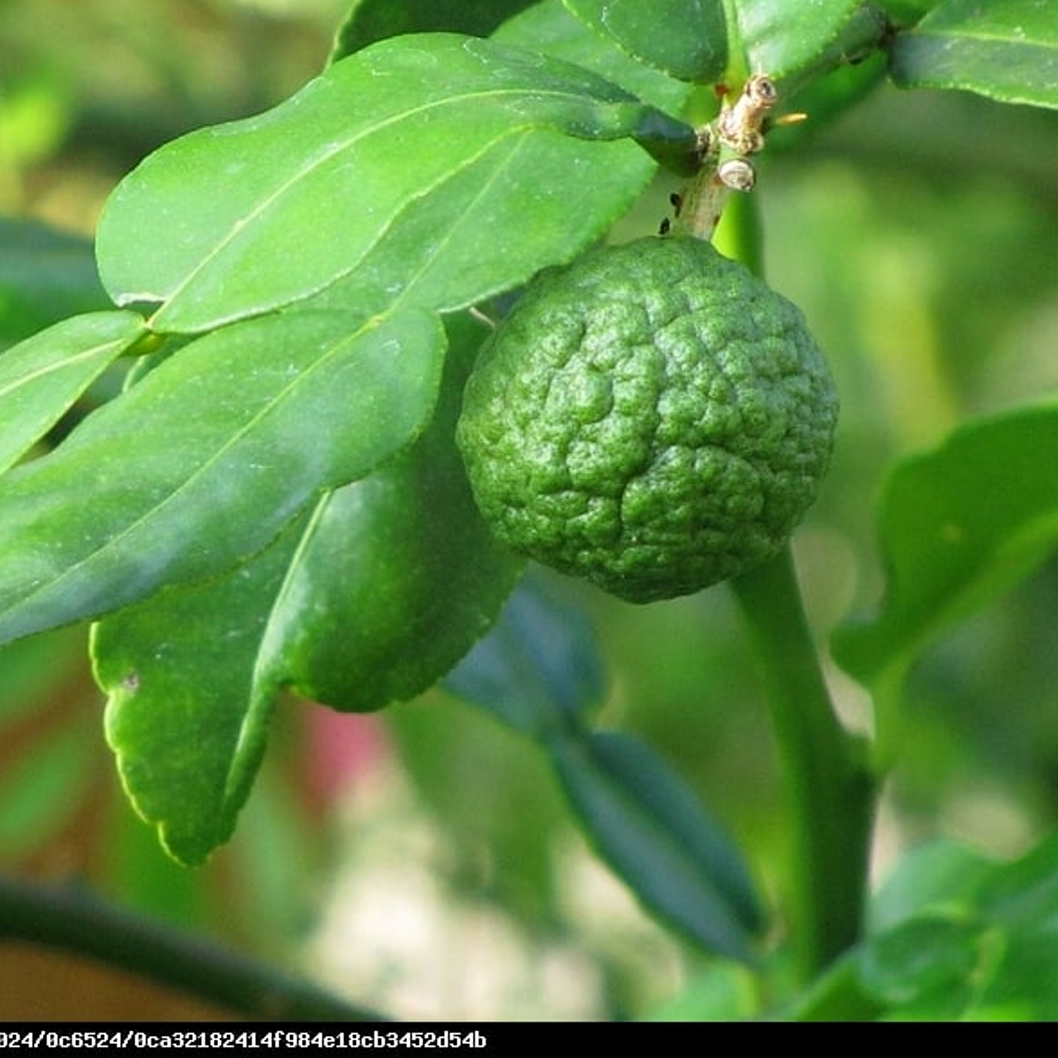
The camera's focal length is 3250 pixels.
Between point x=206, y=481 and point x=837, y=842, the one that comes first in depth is point x=206, y=481.
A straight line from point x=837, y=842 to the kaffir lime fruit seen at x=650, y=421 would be 167 mm long.
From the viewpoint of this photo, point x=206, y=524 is 361 mm away.
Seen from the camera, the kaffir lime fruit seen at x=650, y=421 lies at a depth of 382 mm.
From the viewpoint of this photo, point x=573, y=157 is 374 mm away.
